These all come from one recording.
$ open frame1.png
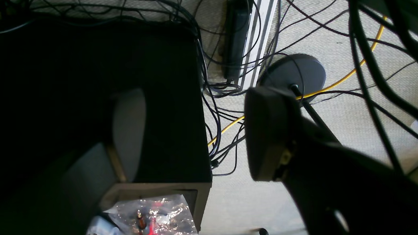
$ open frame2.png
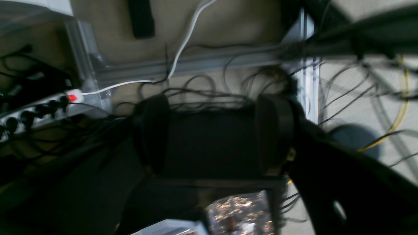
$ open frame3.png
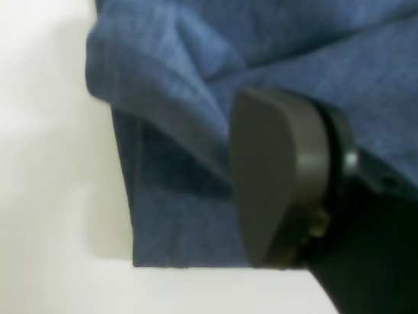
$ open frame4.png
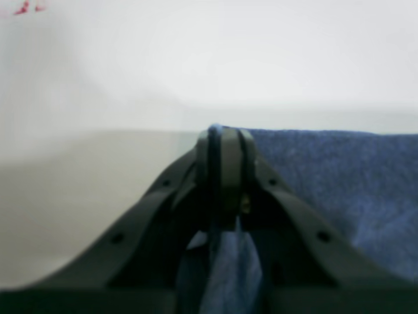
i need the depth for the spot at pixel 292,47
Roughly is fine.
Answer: 159 mm
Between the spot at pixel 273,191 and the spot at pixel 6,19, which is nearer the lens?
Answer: The spot at pixel 273,191
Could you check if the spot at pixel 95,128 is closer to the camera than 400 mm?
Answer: Yep
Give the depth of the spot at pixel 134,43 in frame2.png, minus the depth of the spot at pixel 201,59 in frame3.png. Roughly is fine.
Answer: 532 mm
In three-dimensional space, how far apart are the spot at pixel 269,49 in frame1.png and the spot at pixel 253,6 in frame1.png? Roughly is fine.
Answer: 143 mm
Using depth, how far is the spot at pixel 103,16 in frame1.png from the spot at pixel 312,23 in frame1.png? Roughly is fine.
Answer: 583 mm
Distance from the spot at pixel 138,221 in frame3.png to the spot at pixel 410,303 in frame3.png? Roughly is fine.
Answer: 121 mm
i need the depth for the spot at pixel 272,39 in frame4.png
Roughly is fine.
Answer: 162 mm
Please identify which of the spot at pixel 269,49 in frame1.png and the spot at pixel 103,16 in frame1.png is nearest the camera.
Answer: The spot at pixel 103,16 in frame1.png
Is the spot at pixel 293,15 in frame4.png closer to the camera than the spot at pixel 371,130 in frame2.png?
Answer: Yep
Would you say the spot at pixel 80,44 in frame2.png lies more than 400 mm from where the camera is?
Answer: Yep
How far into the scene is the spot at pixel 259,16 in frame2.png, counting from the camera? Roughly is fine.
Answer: 616 mm
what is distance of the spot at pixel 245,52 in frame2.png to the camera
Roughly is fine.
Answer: 661 mm
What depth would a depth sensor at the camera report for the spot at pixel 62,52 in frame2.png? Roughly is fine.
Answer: 708 mm
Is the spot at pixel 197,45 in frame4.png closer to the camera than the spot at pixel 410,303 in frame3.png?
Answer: Nope
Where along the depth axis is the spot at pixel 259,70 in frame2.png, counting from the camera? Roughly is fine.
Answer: 671 mm
